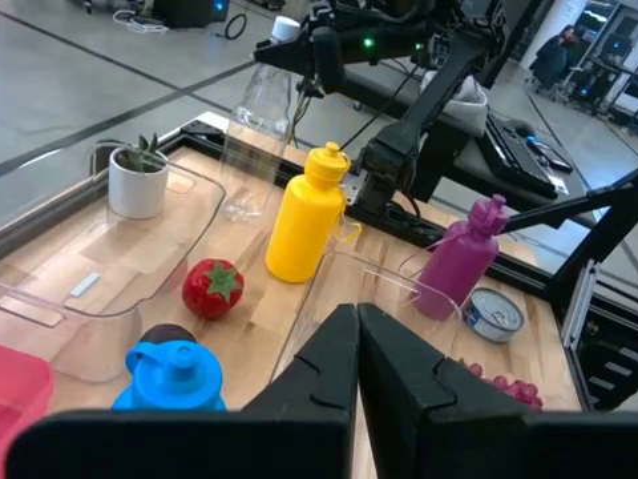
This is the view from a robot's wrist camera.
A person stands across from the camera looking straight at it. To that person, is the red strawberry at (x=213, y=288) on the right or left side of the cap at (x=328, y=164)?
Right
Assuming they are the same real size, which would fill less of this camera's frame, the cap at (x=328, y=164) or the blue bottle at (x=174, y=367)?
The cap
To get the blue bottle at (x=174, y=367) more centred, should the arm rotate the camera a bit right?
No
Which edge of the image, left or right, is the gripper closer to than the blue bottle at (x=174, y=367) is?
Right
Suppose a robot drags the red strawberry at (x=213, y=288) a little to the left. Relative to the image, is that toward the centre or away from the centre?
Away from the centre
